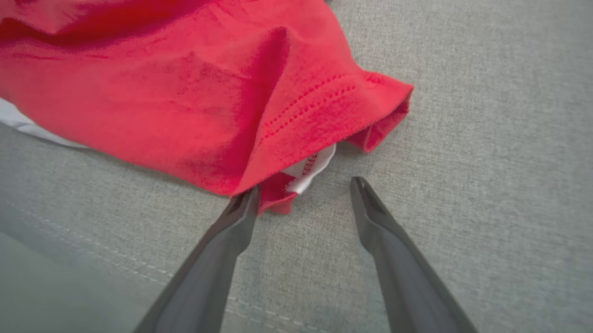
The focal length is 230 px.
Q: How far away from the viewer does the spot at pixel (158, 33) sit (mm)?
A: About 143 mm.
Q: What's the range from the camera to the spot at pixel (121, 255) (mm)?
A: About 112 mm.
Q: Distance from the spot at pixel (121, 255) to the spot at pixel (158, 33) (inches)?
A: About 5.3 in.
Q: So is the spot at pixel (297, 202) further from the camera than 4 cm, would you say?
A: Yes.
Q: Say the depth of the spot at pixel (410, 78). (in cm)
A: About 11.0 cm.
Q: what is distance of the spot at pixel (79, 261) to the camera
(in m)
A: About 0.121 m.
